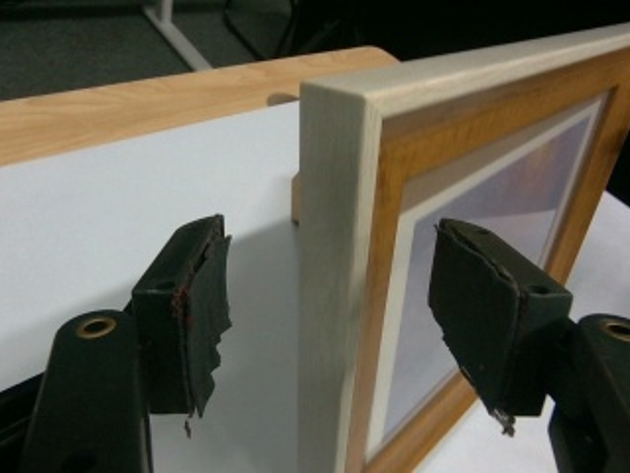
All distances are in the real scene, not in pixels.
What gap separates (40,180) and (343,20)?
1.39 m

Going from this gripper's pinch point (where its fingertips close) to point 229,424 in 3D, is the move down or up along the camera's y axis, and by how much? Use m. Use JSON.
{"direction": "down", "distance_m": 0.090}

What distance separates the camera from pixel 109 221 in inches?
10.79

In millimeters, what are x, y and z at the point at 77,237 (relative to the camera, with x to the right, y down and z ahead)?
(-149, 1, 259)

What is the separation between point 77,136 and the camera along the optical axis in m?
0.34

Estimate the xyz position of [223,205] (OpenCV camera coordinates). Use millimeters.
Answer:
(-68, -23, 314)

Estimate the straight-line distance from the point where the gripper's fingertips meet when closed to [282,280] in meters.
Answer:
0.18

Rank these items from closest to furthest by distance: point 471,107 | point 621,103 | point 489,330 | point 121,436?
point 121,436 → point 489,330 → point 471,107 → point 621,103

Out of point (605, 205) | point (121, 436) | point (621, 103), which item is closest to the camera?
point (121, 436)

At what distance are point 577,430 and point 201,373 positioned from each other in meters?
0.06

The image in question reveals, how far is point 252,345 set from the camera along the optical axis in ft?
0.82

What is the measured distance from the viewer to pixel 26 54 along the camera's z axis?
1.31 m

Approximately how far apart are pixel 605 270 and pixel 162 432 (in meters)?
0.40

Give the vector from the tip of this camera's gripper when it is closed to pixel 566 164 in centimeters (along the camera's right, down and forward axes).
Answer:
(12.2, -4.3, 10.5)

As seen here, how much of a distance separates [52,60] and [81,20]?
303 mm

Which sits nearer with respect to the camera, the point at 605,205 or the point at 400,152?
the point at 400,152

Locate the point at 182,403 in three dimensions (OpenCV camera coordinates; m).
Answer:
(-0.024, 0.030, 0.075)

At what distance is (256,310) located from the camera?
0.875ft

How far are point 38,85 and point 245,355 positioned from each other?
136.3 cm

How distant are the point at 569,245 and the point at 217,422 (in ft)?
0.76

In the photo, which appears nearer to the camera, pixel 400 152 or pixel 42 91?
pixel 400 152

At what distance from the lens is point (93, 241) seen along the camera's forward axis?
0.26 m

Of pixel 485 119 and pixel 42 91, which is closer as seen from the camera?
pixel 485 119

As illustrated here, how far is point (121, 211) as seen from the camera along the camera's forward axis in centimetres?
28.1

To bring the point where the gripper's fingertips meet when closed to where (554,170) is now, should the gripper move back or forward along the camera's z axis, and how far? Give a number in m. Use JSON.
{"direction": "forward", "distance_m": 0.096}

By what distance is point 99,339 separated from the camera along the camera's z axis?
2.48 inches

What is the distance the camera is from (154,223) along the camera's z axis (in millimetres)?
284
